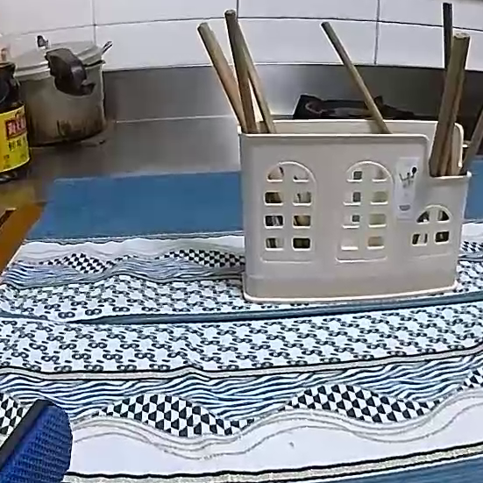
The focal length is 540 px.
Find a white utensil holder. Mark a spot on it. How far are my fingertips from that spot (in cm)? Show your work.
Where the fingertips would meet: at (286, 394), depth: about 13.1 cm
White utensil holder: at (349, 210), depth: about 42.8 cm
Forward = object depth - fingertip depth = 42.8 - 13.1 = 29.7 cm
Right of the fingertips: about 5.0 cm
Down from the fingertips: about -6.8 cm
Distance = sqrt(forward^2 + right^2 + down^2) = sqrt(29.7^2 + 5.0^2 + (-6.8)^2) = 30.9 cm
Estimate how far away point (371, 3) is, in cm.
116.1
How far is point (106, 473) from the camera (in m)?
0.29
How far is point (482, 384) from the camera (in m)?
0.37
